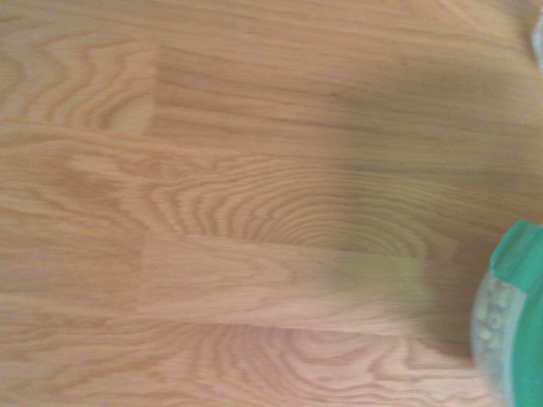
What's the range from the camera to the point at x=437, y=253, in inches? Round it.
15 inches
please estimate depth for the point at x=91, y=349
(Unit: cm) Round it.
31 centimetres
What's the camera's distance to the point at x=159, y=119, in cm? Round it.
32 centimetres
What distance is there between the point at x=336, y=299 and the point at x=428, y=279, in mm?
72 millimetres
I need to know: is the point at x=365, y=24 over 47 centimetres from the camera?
no
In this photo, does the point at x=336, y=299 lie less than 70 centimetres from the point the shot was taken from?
yes
